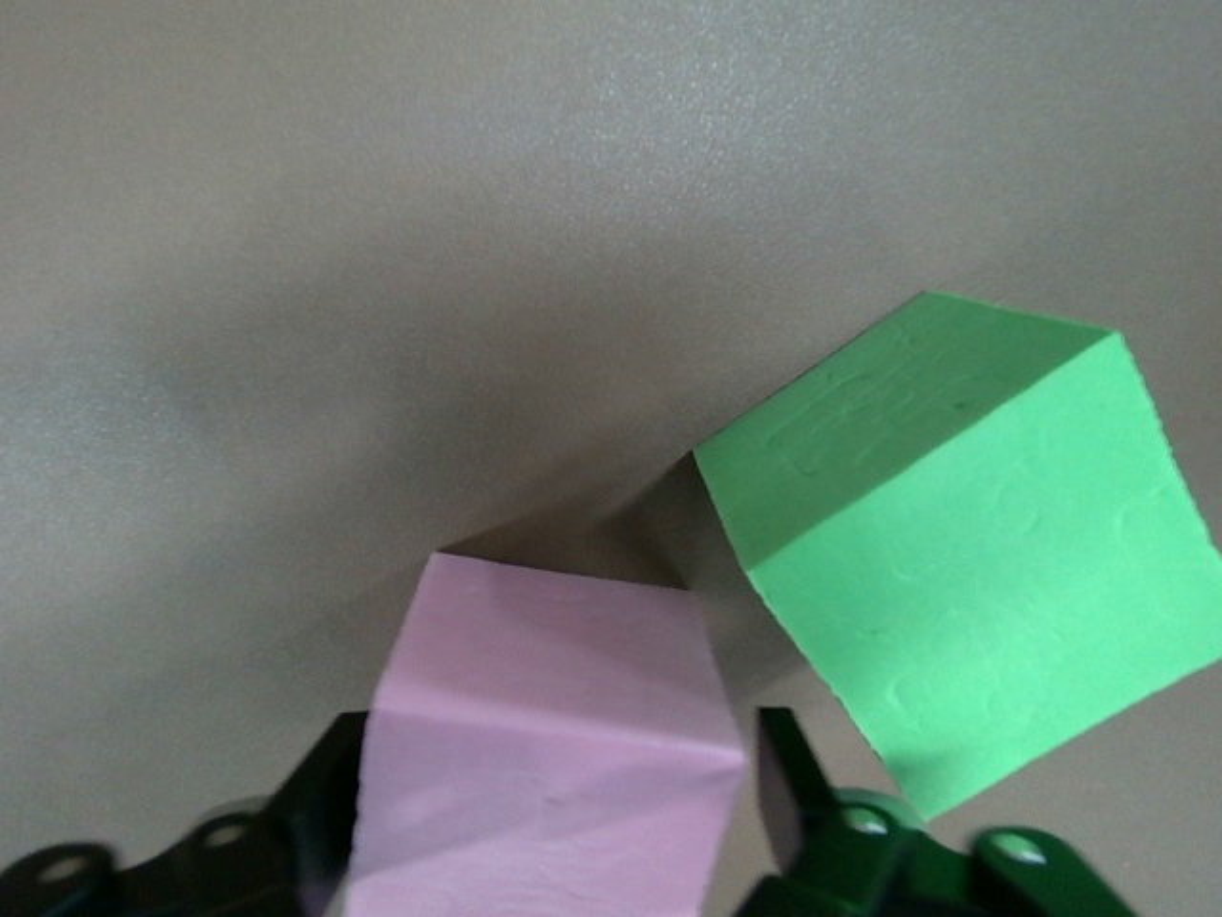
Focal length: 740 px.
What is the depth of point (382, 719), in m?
0.115
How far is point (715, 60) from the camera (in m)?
0.138
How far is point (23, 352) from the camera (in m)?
0.150
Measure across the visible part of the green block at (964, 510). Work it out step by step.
Real size ≈ 8.0 cm
Endpoints: (865, 333), (1086, 728)
Size in the image = √((1086 - 865)² + (728 - 333)²) = 453 px
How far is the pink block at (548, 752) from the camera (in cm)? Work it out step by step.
Real size ≈ 6.0 cm
Endpoints: (367, 732), (739, 775)
Size in the image = √((739 - 367)² + (775 - 732)²) = 374 px
Distance = focal length · real size / size in the image = 740 · 6.0 / 374 = 11.9 cm
